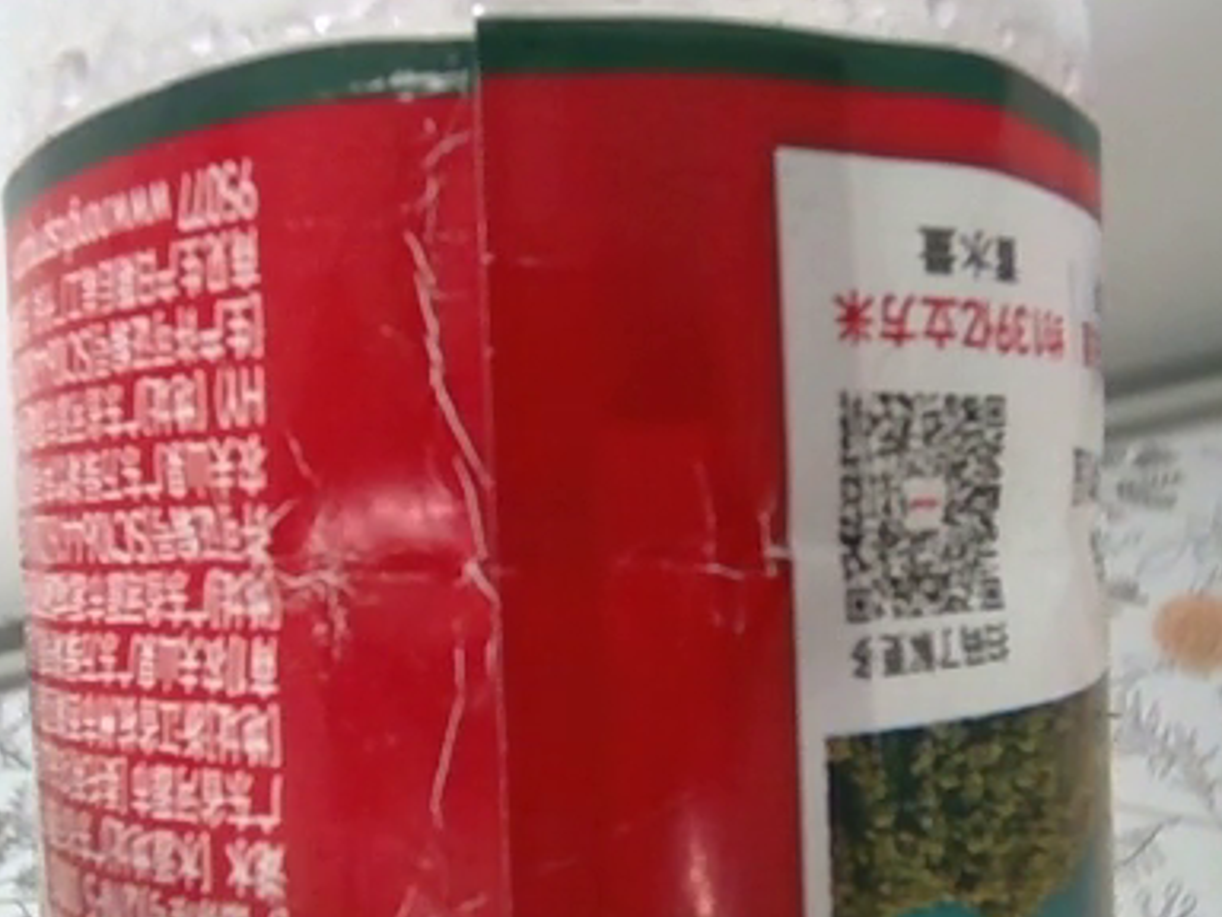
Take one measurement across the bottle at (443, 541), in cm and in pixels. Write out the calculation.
Actual span ≈ 5.7 cm
Opposite edges: (24, 551), (1093, 527)
Span in pixels = √((1093 - 24)² + (551 - 527)²) = 1069 px
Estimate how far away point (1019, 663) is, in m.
0.06
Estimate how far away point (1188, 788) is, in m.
0.40
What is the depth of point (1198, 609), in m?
0.42
